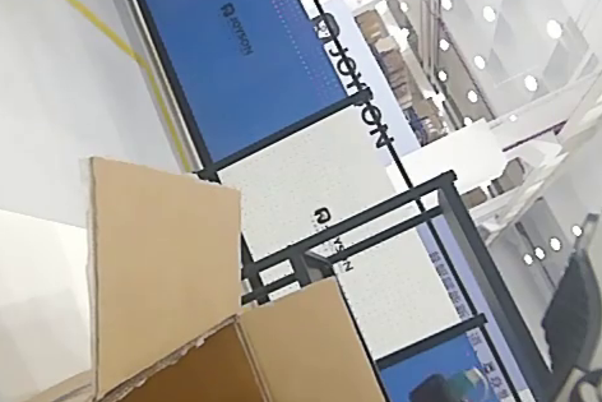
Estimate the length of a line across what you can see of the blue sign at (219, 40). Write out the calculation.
True size ~ 85.7 cm
Edges: (170, 64), (299, 3)
Apparent size = sqrt((299 - 170)**2 + (64 - 3)**2) = 143 px
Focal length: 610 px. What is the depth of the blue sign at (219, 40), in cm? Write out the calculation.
Depth = focal length * true size / apparent size = 610 * 85.7 / 143 = 365.6 cm
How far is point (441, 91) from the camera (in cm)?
613.7
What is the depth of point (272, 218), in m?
3.436
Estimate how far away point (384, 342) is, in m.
3.182
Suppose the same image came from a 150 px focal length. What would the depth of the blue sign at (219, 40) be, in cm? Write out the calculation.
Depth = focal length * true size / apparent size = 150 * 85.7 / 143 = 89.9 cm
